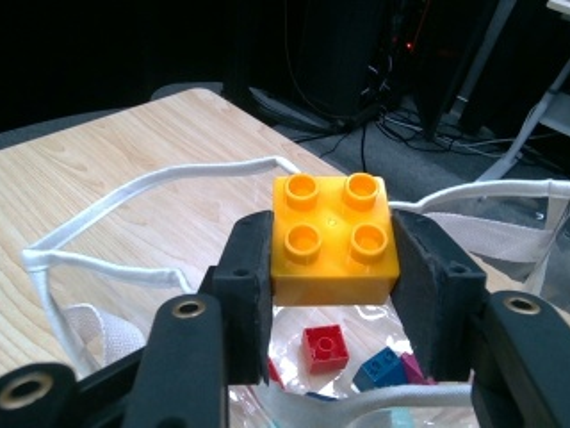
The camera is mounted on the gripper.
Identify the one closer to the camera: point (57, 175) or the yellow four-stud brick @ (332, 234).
the yellow four-stud brick @ (332, 234)

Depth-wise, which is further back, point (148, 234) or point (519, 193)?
point (148, 234)

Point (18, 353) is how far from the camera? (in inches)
roughly 11.9 inches

